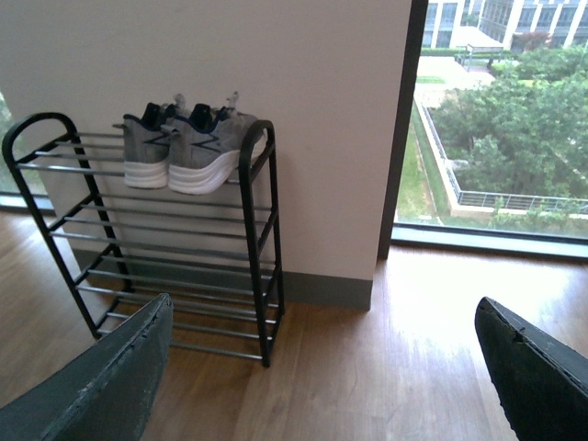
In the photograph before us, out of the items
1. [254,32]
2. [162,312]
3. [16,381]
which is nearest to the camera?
[162,312]

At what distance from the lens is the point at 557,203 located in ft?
3.702

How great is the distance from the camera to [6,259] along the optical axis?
130.7cm

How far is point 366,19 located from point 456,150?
610 millimetres

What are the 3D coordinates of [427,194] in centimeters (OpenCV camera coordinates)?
(43.0, -9.9, 117.8)

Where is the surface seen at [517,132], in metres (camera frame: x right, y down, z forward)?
(0.632, -0.261, 1.026)

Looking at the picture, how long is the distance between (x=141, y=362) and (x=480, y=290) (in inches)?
47.35

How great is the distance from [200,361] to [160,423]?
160 mm

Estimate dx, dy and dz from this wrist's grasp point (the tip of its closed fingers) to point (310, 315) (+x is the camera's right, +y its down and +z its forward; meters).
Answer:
(0.036, 0.231, 0.923)

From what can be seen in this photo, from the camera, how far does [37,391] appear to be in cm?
6.4

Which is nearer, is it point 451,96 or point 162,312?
point 162,312

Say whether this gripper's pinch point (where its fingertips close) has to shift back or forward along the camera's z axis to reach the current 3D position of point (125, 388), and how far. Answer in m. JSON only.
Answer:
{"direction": "back", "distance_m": 0.024}

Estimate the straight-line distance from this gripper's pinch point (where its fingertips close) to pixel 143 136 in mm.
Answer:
551

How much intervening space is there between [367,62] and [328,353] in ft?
2.204

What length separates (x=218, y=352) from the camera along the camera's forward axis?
2.988ft

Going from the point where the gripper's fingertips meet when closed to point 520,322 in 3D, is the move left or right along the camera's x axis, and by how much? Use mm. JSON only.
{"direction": "right", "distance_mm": 46}

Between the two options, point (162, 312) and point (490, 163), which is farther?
point (490, 163)

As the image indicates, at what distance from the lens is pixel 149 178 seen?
0.582 m

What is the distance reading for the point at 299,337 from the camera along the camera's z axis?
37.87 inches

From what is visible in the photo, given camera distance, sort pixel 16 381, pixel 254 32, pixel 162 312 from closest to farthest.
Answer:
pixel 162 312 → pixel 254 32 → pixel 16 381

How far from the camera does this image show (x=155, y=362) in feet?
0.292

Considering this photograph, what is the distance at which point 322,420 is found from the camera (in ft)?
2.562

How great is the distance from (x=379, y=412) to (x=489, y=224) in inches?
29.30

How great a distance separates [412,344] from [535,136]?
0.677 m

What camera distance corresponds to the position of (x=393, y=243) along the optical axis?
129.2 centimetres

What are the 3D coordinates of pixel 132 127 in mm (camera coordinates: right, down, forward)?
(-253, -153, 570)
